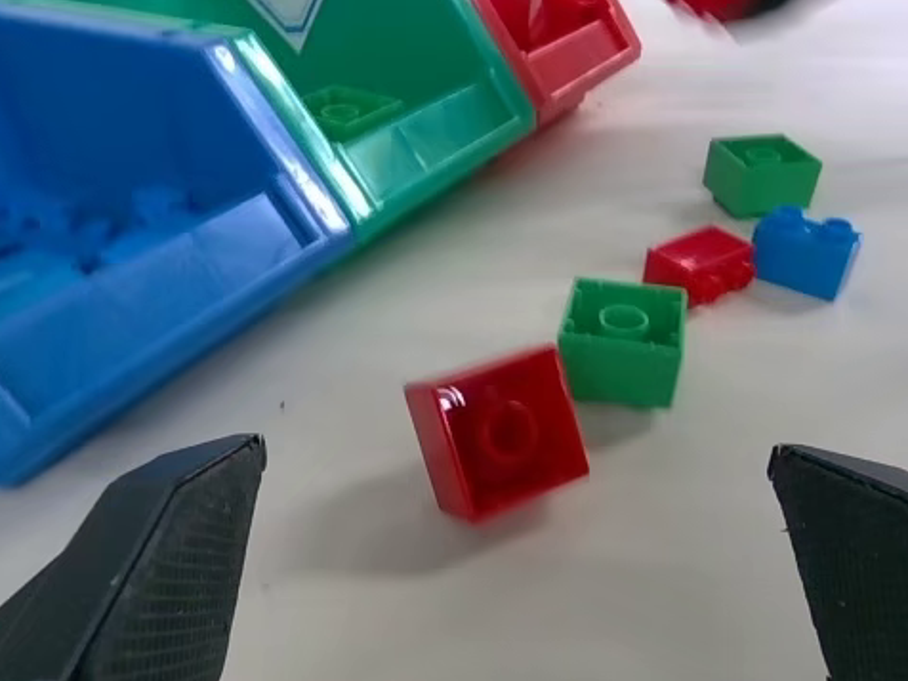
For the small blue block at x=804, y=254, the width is 3cm.
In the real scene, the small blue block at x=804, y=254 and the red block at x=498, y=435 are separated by 15cm, point to point.
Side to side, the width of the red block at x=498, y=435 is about 4cm.
